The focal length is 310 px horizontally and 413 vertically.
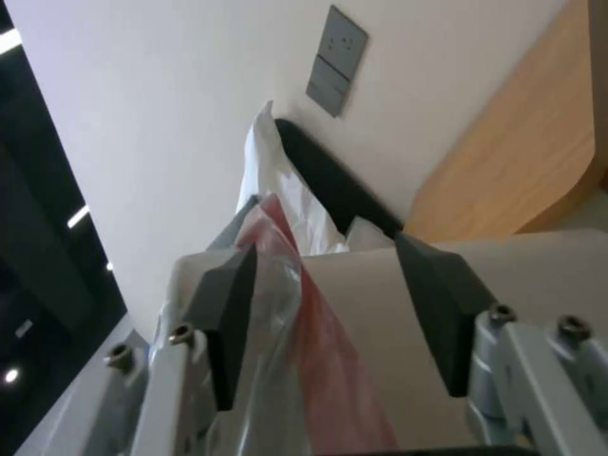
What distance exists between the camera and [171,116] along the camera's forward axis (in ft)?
3.48

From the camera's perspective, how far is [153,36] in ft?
2.95

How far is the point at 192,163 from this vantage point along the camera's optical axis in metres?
1.16

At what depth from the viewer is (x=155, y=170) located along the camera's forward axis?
134.6cm

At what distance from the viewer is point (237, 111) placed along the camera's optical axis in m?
0.89

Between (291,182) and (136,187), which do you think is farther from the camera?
(136,187)

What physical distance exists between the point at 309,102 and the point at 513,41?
0.42m

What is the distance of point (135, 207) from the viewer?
66.48 inches

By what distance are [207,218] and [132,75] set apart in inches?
19.35

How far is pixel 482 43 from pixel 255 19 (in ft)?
1.56

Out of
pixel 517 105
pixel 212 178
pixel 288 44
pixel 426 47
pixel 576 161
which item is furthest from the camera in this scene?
pixel 212 178

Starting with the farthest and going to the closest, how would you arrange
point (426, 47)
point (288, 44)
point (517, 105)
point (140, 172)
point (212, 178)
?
point (140, 172), point (212, 178), point (288, 44), point (426, 47), point (517, 105)

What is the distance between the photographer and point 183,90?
965mm

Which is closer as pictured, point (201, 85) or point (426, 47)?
point (426, 47)

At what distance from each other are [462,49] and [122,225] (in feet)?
6.42

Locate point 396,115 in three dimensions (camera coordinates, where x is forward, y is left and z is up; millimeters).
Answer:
(660, -195, 182)

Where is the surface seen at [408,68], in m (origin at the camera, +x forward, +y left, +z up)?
(0.597, -0.201, 0.234)

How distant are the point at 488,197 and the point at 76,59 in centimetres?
144.6

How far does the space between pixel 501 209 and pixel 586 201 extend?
8.5 cm

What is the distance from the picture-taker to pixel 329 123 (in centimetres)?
75.8

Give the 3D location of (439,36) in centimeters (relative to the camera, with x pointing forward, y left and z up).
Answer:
(54.3, -23.8, 25.6)

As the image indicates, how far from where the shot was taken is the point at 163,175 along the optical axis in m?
1.33

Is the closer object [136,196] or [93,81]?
[93,81]
